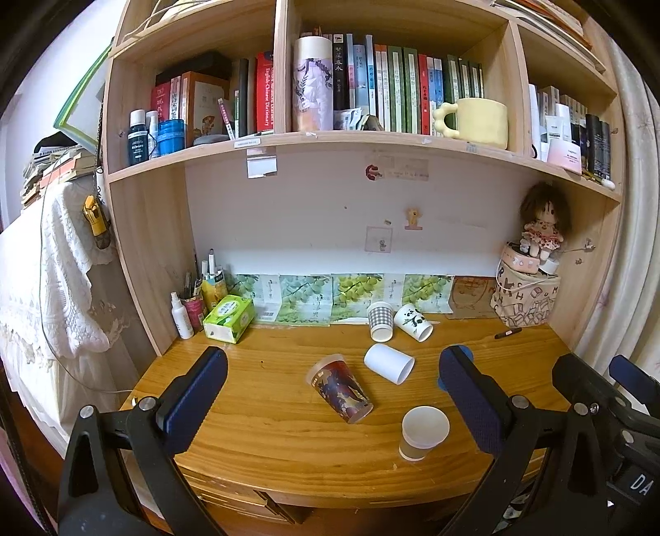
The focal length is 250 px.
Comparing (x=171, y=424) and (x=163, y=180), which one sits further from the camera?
(x=163, y=180)

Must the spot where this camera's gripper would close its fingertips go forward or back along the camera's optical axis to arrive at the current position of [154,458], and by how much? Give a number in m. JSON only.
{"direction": "back", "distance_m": 0.088}

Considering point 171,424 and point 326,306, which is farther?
point 326,306

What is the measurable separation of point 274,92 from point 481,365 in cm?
66.3

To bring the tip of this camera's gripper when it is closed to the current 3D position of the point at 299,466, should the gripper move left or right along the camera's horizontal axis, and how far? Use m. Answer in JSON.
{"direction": "left", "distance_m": 0.048}

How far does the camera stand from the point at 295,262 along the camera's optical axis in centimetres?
70.7

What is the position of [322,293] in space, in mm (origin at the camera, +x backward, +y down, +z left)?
(-741, 50, 24)

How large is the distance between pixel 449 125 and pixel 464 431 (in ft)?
1.840

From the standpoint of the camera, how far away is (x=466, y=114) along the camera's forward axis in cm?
29.8

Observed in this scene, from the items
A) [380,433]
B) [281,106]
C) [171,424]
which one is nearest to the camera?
[171,424]

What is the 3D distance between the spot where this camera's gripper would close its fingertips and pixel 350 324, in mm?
545

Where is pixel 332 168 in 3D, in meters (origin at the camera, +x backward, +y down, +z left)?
(-0.592, -0.269, -0.005)

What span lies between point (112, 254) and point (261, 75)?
19.22 inches

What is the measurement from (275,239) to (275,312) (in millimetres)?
209

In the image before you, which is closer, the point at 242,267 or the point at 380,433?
the point at 380,433

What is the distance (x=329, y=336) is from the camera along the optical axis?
623 millimetres

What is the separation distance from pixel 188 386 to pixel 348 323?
1.992ft

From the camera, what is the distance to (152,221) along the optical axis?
1.616 ft

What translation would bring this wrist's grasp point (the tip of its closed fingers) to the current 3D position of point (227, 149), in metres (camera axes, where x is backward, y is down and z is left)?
(-0.184, -0.218, 0.149)

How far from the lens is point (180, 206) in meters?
0.604

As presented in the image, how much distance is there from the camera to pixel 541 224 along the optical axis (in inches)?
20.56

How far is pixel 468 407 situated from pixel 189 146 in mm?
611

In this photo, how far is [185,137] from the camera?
1.376 ft

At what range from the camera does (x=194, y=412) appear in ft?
0.245

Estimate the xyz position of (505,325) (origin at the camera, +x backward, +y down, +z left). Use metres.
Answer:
(-0.614, 0.146, -0.518)

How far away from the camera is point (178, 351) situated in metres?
0.548

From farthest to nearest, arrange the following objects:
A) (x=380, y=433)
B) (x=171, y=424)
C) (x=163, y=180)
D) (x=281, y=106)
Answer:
(x=163, y=180), (x=380, y=433), (x=281, y=106), (x=171, y=424)
